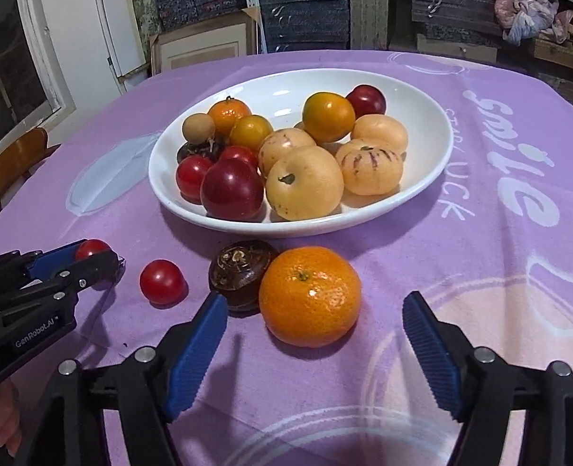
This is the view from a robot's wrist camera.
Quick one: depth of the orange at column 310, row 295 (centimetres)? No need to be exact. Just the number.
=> 12
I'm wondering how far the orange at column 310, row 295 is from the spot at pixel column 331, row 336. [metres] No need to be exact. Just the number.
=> 0.02
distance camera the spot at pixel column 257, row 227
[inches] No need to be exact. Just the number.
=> 6
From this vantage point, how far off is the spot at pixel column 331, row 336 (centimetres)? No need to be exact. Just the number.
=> 12
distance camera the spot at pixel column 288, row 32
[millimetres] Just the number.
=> 1073
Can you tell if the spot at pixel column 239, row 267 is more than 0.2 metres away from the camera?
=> no
